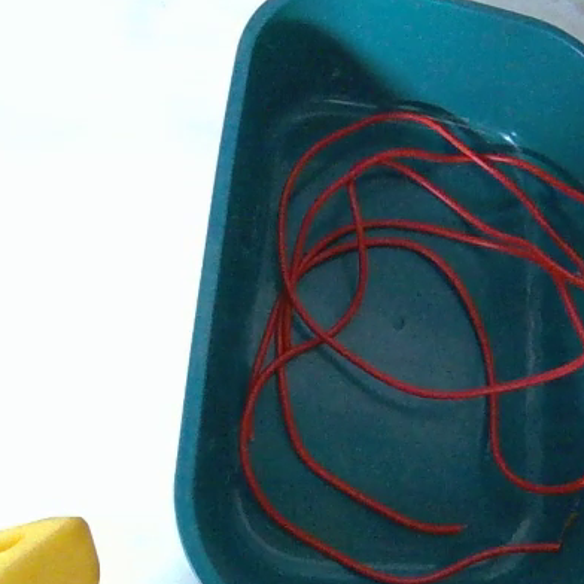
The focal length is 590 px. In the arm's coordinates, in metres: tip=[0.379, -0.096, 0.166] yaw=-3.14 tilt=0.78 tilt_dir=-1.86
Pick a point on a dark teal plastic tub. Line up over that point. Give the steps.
Dark teal plastic tub: pixel (338, 48)
Spot straight below the gripper: (265, 527)
Gap right in the picture ~ 0.016 m
Gap up in the picture ~ 0.199 m
Picture right, in the arm's axes = (cos(yaw), sin(yaw)) = (cos(-3.14), sin(-3.14)) = (-1.000, -0.002)
Picture up, in the arm's axes = (-sin(yaw), cos(yaw)) = (0.002, -1.000)
Move = gap right * picture right + gap up * picture up = 0.016 * (-1.000, -0.002) + 0.199 * (0.002, -1.000) = (-0.016, -0.199) m
Target = tip + move = (0.379, -0.096) + (-0.016, -0.199) = (0.363, -0.295) m
Length of the move = sqrt((-0.016)**2 + (-0.199)**2) = 0.200 m
Lined up already (within 0.02 m)? 0.200 >= 0.02, so no
